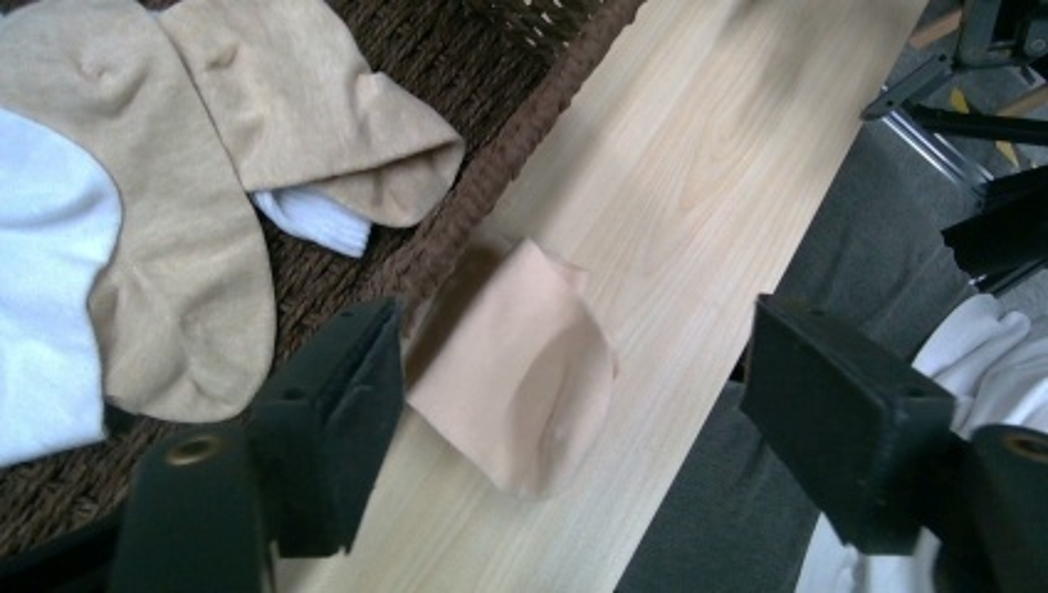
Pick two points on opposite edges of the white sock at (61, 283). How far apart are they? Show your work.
Physical size ~ 11.1 cm
Opposite edges: (61, 137), (61, 450)
Size in pixels = 450 - 137 = 313 px
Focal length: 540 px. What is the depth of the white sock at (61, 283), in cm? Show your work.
Distance from the camera = focal length * physical size / size in pixels = 540 * 11.1 / 313 = 19.2 cm
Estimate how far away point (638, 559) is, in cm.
35.3
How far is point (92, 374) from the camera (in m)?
0.188
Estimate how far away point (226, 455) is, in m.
0.063
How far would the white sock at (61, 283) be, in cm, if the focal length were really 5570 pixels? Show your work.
Distance from the camera = focal length * physical size / size in pixels = 5570 * 11.1 / 313 = 197.5 cm
